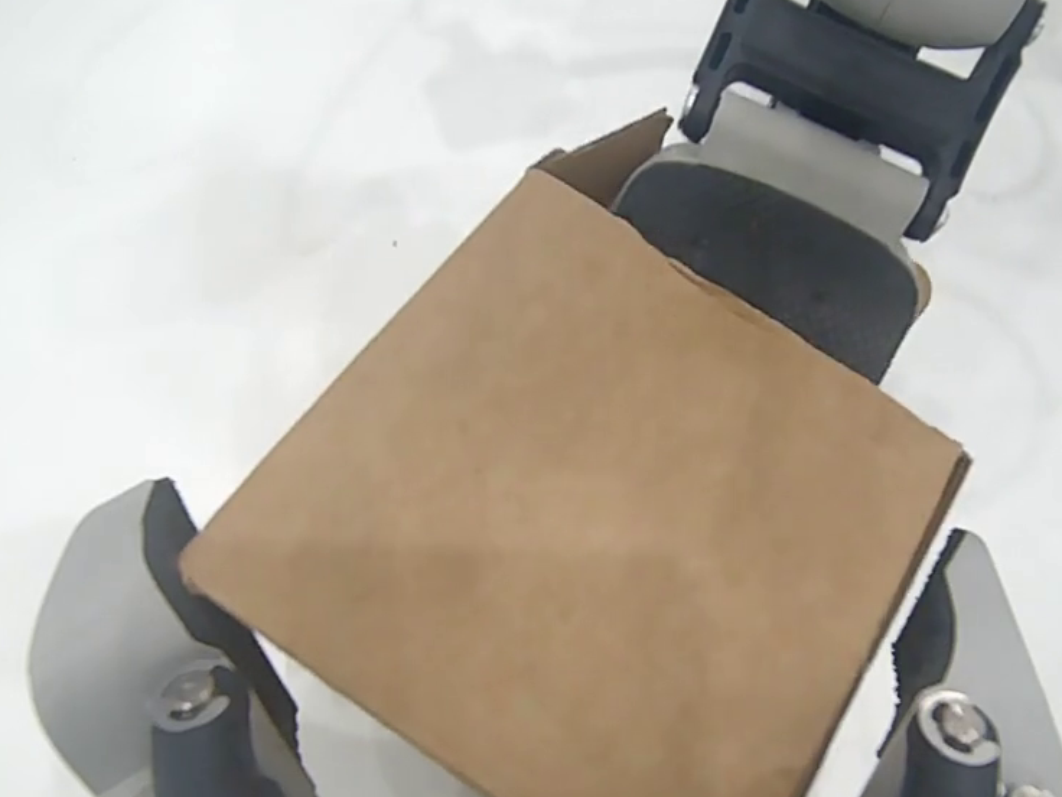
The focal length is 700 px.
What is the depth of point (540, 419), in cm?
9.7
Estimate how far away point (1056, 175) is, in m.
0.242
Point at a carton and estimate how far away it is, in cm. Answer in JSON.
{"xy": [575, 591], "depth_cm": 8.8}
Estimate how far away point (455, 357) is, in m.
0.098
